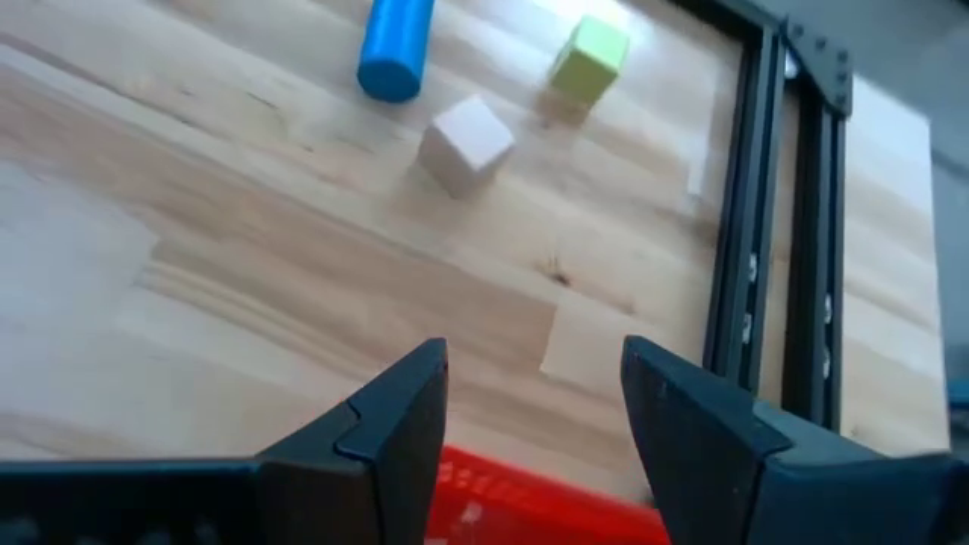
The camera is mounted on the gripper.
Q1. If a robot that mixes up left and right were told to grab the one on the right in this view, which of the blue cylinder seen at (395, 38) or the lime cube seen at (589, 58) would it grab? Format: JSON
A1. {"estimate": "the blue cylinder"}

Q2. If this image were shown on a transparent display and viewed from its back, is the blue cylinder seen at (395, 38) to the left or right of the lime cube seen at (589, 58)? Format: JSON
A2. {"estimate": "right"}

Q3. Which of the plain wood cube seen at (467, 141) or the lime cube seen at (589, 58) survives longer if the picture is cropped upward from its bottom? Format: JSON
A3. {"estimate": "the lime cube"}

